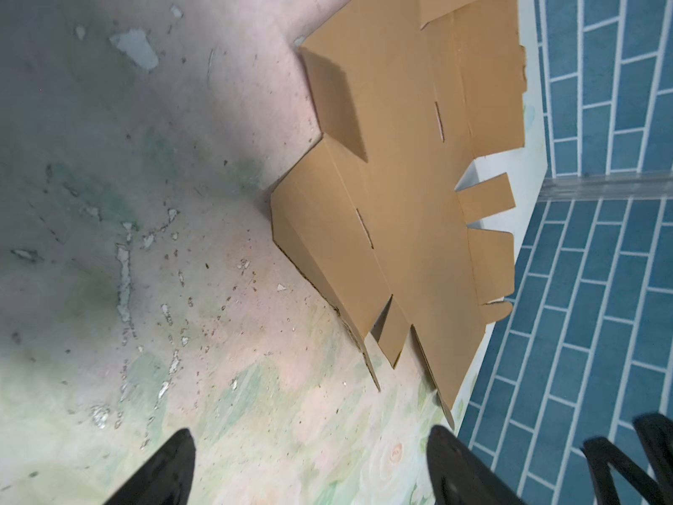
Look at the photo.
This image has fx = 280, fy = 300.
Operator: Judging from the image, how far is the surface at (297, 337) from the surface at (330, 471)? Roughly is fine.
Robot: 14 centimetres
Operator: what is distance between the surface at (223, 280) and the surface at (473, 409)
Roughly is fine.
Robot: 59 centimetres
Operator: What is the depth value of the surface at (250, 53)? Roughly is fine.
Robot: 15 centimetres
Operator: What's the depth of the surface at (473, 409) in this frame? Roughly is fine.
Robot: 56 centimetres
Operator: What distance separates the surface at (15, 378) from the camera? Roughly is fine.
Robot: 9 centimetres
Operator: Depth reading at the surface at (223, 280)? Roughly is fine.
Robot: 15 centimetres
